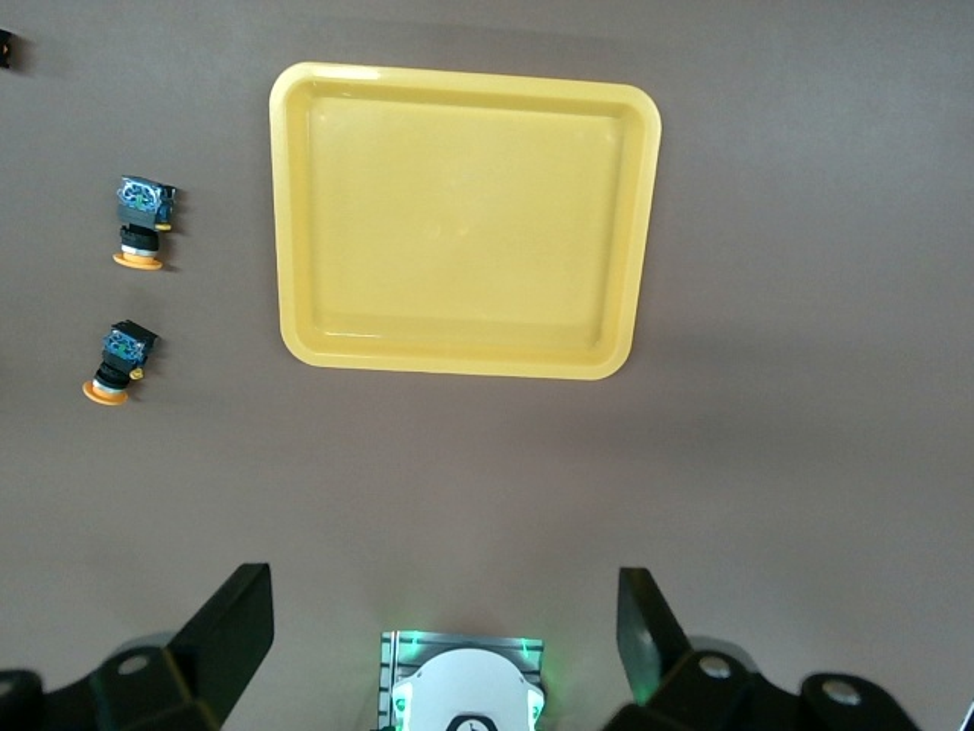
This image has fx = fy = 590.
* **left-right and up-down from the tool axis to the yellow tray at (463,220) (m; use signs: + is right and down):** -0.01, -0.15
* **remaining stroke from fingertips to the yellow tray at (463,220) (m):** 0.41
